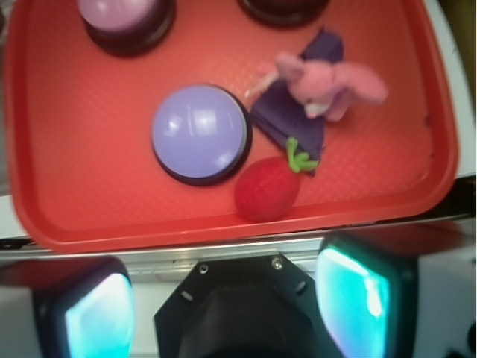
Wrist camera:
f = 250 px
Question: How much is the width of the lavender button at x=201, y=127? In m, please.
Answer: 0.077

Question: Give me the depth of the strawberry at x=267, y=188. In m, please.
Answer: 0.176

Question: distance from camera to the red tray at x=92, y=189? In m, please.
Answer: 0.221

